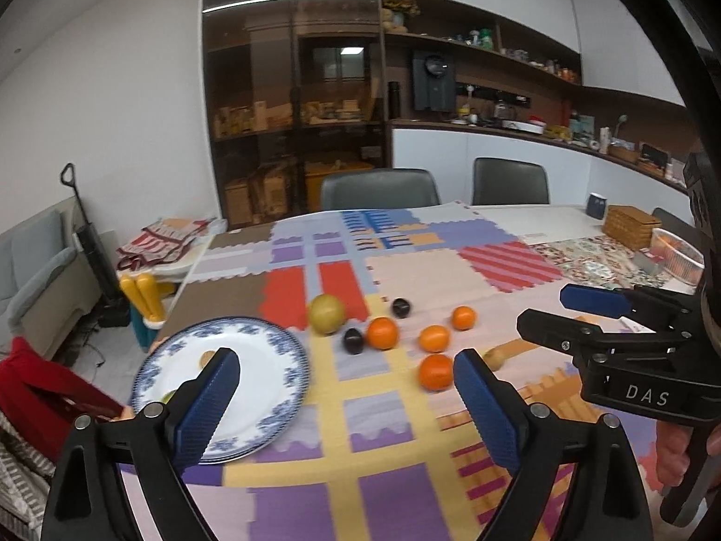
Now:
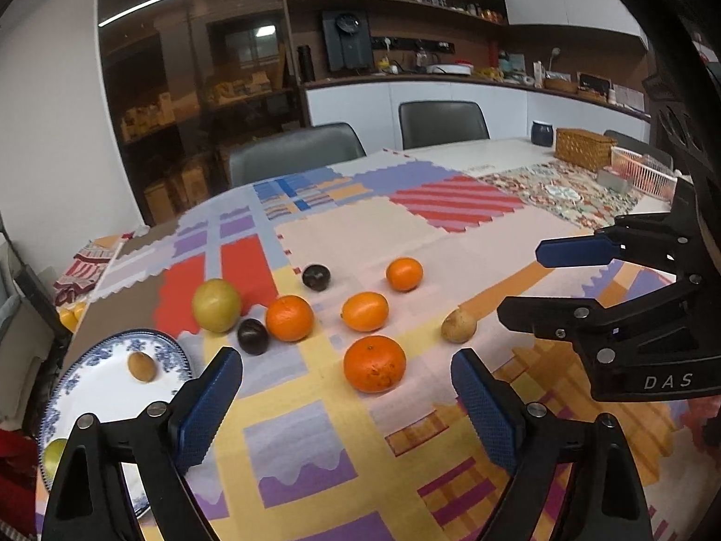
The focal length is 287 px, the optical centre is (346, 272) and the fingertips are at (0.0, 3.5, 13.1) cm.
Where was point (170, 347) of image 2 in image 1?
[285, 336]
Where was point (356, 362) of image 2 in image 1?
[424, 369]
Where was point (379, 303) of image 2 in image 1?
[444, 334]
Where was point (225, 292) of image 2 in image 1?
[338, 306]
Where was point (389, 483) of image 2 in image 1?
[435, 446]
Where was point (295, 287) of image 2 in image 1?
[384, 312]
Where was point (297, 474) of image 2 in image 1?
[376, 433]
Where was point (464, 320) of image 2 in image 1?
[498, 355]
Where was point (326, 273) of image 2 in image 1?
[409, 306]
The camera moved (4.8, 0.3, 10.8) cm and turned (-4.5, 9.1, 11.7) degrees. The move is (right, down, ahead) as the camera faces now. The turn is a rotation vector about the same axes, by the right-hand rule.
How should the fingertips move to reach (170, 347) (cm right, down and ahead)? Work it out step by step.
In image 1: (285, 336)
Lens distortion: too large to triangulate
Depth by eye ≈ 22.3 cm
Right of the camera ≈ -16.2 cm
Down from the camera ≈ 6.9 cm
From the fingertips = (right, down, depth) − fingertips = (-16.2, 6.9, 22.3) − (0.0, 3.5, 13.1) = (-16.2, 3.4, 9.2) cm
Between the fingers? no
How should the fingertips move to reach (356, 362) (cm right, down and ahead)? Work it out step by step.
In image 1: (424, 369)
Lens distortion: too large to triangulate
Depth by eye ≈ 17.2 cm
Right of the camera = (x − centre x) × depth ÷ focal length = (356 − 346) × 17.2 ÷ 287 = 0.6 cm
Down from the camera = (y − centre y) × depth ÷ focal length = (362 − 272) × 17.2 ÷ 287 = 5.4 cm
From the fingertips = (right, down, depth) − fingertips = (0.6, 5.4, 17.2) − (0.0, 3.5, 13.1) = (0.6, 1.9, 4.1) cm
Between the fingers? no
